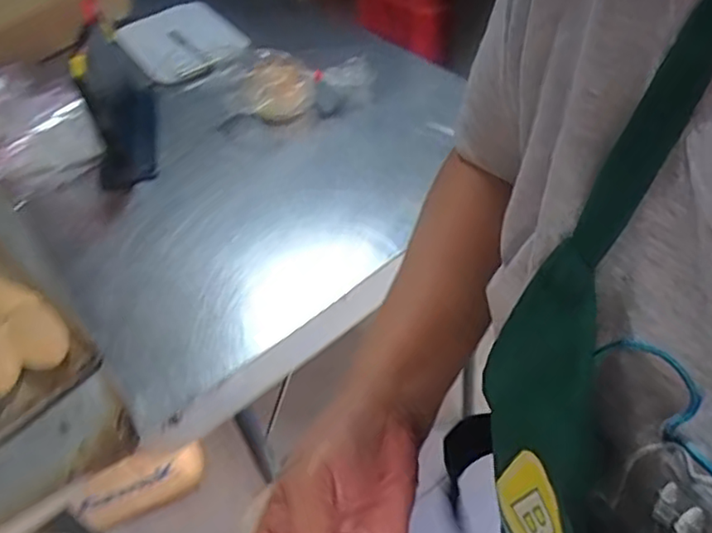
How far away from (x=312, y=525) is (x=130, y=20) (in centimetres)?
106.5

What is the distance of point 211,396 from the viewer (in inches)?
22.30

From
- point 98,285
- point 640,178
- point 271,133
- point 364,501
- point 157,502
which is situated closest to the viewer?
point 640,178

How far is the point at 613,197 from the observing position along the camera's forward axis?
0.217 metres

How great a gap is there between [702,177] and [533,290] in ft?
0.289

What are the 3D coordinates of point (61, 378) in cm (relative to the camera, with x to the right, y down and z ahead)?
(-27.1, 10.3, 58.3)

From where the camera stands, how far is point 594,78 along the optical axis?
22.8 cm

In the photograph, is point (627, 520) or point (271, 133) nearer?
point (627, 520)

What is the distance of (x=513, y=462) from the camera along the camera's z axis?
0.271 meters

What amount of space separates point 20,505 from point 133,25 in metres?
0.860

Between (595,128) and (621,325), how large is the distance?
72 mm

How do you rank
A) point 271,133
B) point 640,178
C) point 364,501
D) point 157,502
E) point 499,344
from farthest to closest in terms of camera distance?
point 157,502 > point 271,133 > point 364,501 > point 499,344 > point 640,178

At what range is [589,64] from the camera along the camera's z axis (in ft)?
0.749

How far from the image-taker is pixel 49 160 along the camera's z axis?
0.813 metres

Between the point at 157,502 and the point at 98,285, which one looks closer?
the point at 98,285

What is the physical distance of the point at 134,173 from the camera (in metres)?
0.789

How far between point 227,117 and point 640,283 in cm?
71.8

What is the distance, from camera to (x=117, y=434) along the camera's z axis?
54.8cm

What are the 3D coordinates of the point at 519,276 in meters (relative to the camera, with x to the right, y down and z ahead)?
(0.072, 0.004, 0.280)

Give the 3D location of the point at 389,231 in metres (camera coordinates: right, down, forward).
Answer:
(0.036, -0.038, 0.686)

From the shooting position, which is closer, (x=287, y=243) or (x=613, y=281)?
(x=613, y=281)

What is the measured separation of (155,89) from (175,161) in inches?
8.08

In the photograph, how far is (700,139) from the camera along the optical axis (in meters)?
0.188
